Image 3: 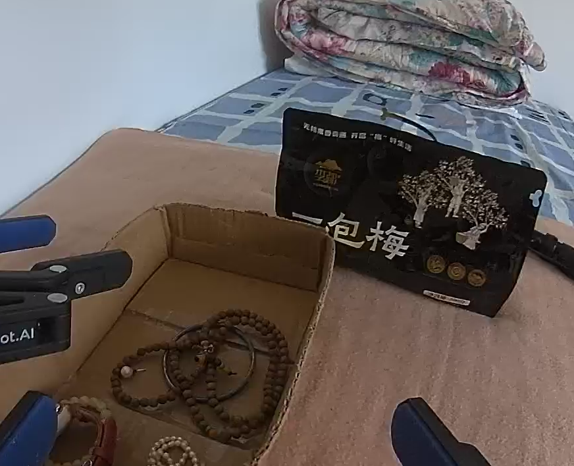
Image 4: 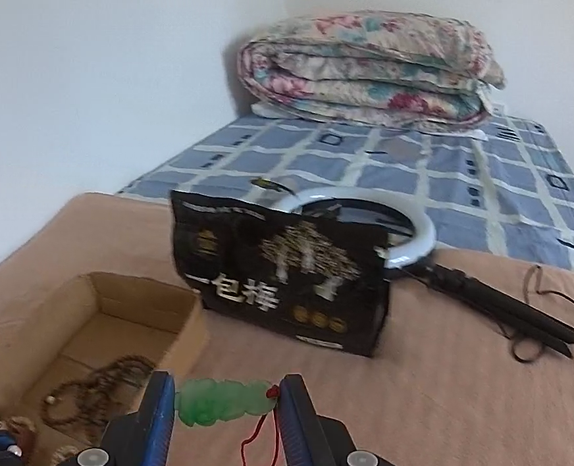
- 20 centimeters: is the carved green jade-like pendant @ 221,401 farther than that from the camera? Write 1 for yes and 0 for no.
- 0
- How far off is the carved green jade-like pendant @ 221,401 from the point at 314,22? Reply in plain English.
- 112.4 centimeters or so.
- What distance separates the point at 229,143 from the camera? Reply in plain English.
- About 103.4 centimeters from the camera.
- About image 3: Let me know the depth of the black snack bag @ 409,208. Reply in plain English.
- The camera is 34.4 centimeters from the black snack bag @ 409,208.
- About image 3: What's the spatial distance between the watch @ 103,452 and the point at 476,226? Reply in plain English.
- It comes to 32.7 centimeters.
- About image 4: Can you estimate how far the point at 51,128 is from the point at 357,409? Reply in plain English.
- About 67.7 centimeters.
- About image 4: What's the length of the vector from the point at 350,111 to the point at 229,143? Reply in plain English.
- approx 36.1 centimeters
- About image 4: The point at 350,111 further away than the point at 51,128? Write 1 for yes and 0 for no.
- 1
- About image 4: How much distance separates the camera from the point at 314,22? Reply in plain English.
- Close to 103.3 centimeters.
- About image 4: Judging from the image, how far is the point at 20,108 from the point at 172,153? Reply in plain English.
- The distance is about 46.0 centimeters.
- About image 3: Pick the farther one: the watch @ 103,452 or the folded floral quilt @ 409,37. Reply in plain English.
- The folded floral quilt.
